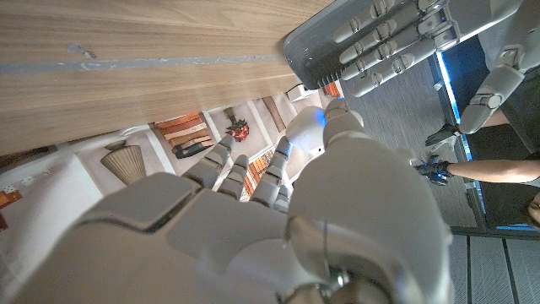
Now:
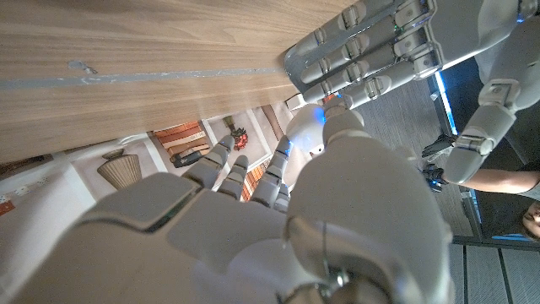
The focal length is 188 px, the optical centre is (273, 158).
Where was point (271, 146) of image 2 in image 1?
[272, 138]
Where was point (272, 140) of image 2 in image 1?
[274, 132]
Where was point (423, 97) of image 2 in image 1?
[426, 87]
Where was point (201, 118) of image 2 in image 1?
[201, 110]
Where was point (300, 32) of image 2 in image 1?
[299, 16]
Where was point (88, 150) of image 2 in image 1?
[91, 141]
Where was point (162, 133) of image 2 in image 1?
[163, 124]
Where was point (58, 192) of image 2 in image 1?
[63, 182]
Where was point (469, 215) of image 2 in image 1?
[473, 206]
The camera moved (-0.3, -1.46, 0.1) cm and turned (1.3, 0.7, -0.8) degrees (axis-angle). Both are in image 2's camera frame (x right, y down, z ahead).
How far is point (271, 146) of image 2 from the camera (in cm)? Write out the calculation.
Match in image 1: (272, 138)
Lens distortion: small
With the camera's turn undone = (272, 138) rotated by (-1.3, -0.7, 0.8) degrees = (270, 142)
Disparity in y = 142 − 146 = -4 px, too small to triangulate
Estimated depth ≈ 74.8 cm
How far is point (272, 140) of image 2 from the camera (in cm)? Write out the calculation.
Match in image 1: (274, 132)
Lens distortion: small
With the camera's turn undone = (274, 132) rotated by (-1.3, -0.7, 0.8) degrees = (272, 136)
Disparity in y = 136 − 140 = -4 px, too small to triangulate
Estimated depth ≈ 75.9 cm
